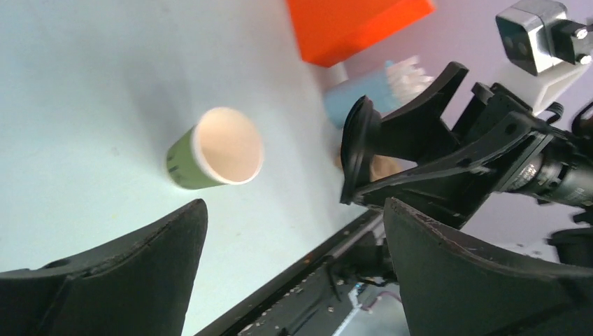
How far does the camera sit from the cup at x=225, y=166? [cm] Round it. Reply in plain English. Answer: The camera sees the cup at x=225, y=166 at a depth of 40 cm.
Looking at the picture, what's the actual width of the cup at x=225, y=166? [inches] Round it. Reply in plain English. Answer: The real width of the cup at x=225, y=166 is roughly 3 in.
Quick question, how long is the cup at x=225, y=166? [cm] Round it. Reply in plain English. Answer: In real life, the cup at x=225, y=166 is about 12 cm long.
